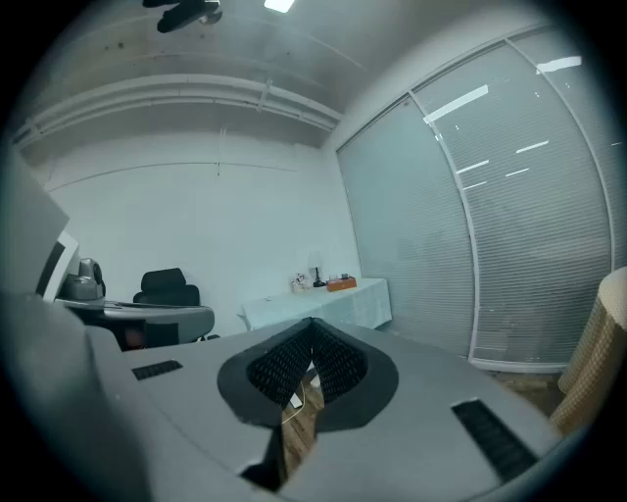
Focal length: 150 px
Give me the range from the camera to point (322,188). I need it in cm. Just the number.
185.7
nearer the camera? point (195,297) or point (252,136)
point (195,297)
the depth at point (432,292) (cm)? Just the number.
100.8
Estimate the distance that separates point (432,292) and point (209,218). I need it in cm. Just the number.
200.2
